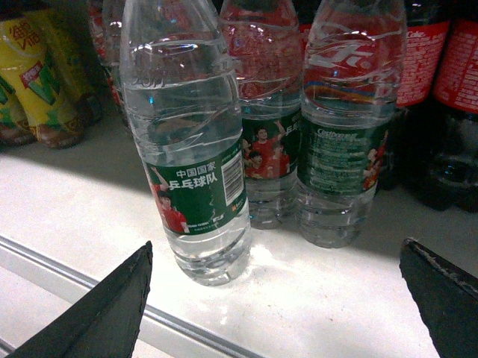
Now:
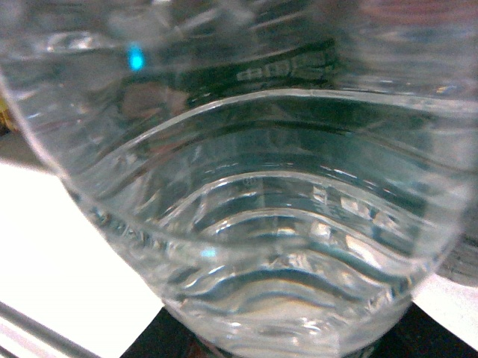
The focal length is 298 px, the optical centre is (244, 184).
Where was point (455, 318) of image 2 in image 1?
[314, 259]
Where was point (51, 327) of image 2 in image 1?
[56, 259]
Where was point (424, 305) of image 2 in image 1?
[298, 252]
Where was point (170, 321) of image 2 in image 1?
on the gripper
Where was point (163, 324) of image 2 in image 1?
on the gripper
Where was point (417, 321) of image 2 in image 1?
on the gripper
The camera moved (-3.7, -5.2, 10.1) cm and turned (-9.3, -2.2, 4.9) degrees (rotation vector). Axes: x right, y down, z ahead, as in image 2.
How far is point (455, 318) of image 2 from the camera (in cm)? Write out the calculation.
Match in image 1: (314, 259)
Lens distortion: small
Without the rotation = (314, 259) rotated by (9.3, 2.2, -4.9) degrees = (328, 203)
Shift in x = 328 - 455 = -127 px
Pixels from centre = 328 - 244 = 84 px
Depth = (focal length * move right - pixels from centre * move ahead) / shift = (298 * (-3.7) - 84 * 10.1) / (-127) = (-1102.6 - 848.4) / (-127) = -1951 / (-127) = 15.4 cm
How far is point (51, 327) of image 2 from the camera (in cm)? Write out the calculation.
Match in image 1: (56, 259)
Lens distortion: small
Without the rotation = (56, 259) rotated by (9.3, 2.2, -4.9) degrees = (82, 222)
Shift in y = 222 - 327 = -105 px
Pixels from centre = 222 - 184 = 38 px
Depth = (focal length * move down - pixels from centre * move ahead) / shift = (298 * (-5.2) - 38 * 10.1) / (-105) = (-1549.6 - 383.8) / (-105) = -1933.4 / (-105) = 18.4 cm
